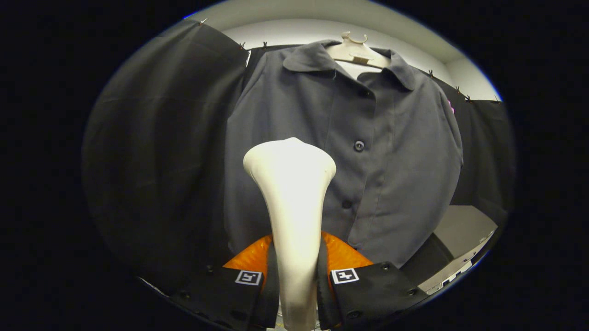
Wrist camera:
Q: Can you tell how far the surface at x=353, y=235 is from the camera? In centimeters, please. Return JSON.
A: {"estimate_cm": 22.1}
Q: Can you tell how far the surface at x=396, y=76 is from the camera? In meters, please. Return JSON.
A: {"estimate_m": 0.161}
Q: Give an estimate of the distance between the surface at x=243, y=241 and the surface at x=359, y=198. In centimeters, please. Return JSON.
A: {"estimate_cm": 21.8}
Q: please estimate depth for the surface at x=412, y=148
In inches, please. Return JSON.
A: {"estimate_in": 7.8}
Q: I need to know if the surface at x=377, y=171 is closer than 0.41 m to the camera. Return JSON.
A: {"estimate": true}
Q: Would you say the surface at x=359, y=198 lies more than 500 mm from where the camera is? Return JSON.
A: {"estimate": false}
